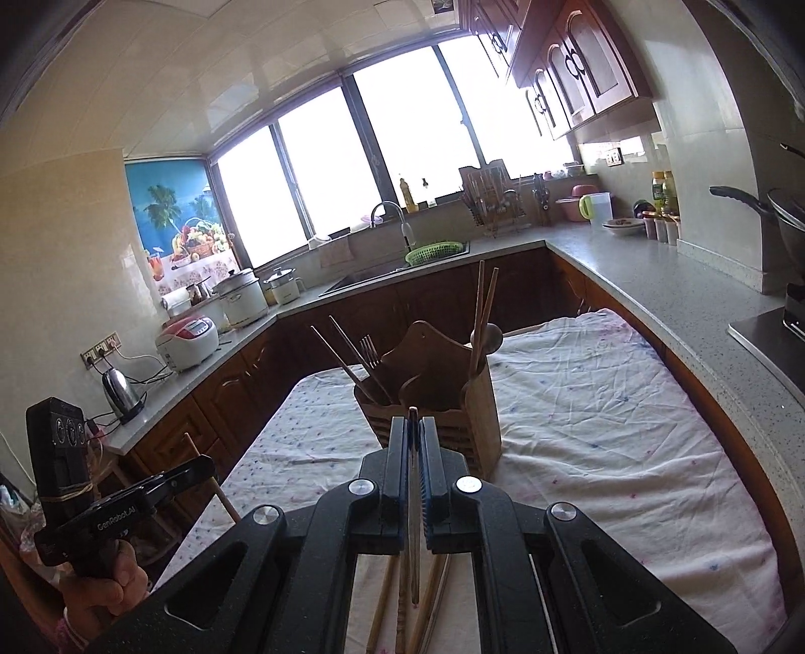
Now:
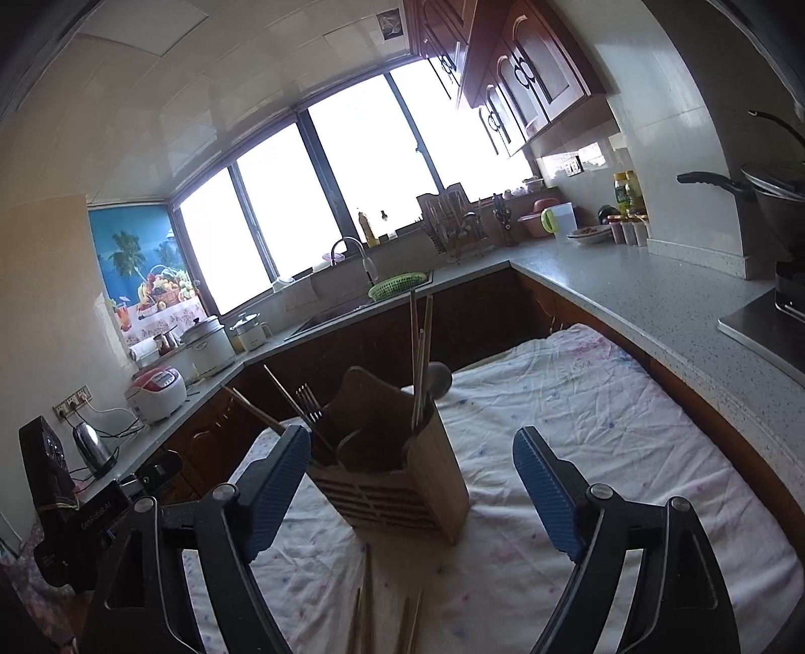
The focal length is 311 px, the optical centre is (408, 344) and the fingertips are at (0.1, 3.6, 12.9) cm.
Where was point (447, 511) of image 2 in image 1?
[486, 453]
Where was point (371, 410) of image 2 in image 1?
[429, 359]
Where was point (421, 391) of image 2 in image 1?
[478, 345]
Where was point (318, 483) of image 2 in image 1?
[372, 422]
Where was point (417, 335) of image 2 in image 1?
[481, 295]
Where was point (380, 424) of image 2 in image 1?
[437, 372]
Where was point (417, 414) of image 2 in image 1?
[473, 364]
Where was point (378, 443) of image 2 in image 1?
[435, 388]
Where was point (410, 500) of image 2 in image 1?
[457, 438]
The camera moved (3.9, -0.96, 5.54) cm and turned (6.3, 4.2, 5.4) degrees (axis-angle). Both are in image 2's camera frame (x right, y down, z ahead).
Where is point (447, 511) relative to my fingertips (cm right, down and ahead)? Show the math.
Match in image 1: (486, 453)
Lens distortion: too large to triangulate
Depth: about 26.5 cm
Right of the camera: about 3.7 cm
Down from the camera: about 16.0 cm
From the fingertips = (right, down, depth) - fingertips = (3.7, 16.0, 26.5) - (0.1, 3.6, 12.9) = (3.6, 12.4, 13.6) cm
Between the fingers? no
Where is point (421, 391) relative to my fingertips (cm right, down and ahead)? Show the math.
Match in image 1: (478, 345)
Lens distortion: small
With the camera's turn undone = (478, 345) rotated by (-6.3, -4.2, -5.4) degrees = (456, 374)
Disparity in x = 456 - 421 = 35 px
Pixels from centre = 456 - 408 = 48 px
Depth = (focal length * move right - pixels from centre * move ahead) / disparity = (311 * 3.9 - 48 * 5.54) / 35 = (1212.9 - 265.92) / 35 = 946.98 / 35 = 27.1 cm
Right of the camera = (x - centre x) * depth / focal length = (421 - 408) * 27.1 / 311 = 1.1 cm
Down from the camera = (y - centre y) * depth / focal length = (391 - 344) * 27.1 / 311 = 4.1 cm
From the fingertips = (right, down, depth) - fingertips = (1.1, 4.1, 27.1) - (0.1, 3.6, 12.9) = (1.0, 0.5, 14.2) cm
Between the fingers? no
